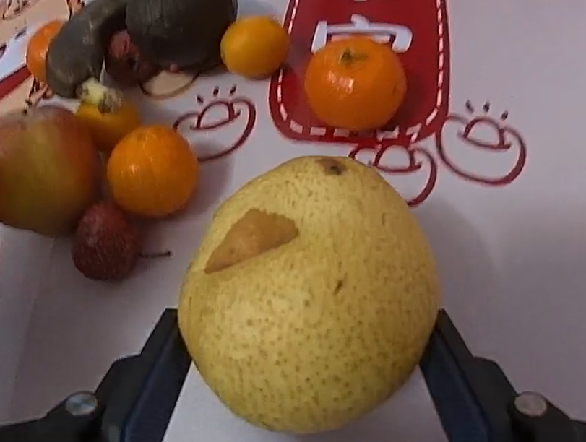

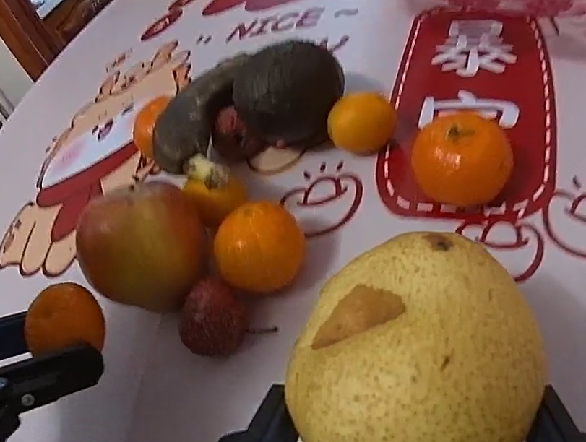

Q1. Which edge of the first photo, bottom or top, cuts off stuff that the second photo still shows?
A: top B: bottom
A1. A

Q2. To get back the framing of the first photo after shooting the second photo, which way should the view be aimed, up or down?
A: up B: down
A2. B

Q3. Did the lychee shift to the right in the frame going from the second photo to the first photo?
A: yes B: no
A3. B

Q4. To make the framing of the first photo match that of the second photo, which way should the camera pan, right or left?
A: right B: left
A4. B

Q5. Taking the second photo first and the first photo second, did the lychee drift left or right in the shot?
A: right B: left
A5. B

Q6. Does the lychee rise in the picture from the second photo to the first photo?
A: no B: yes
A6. B

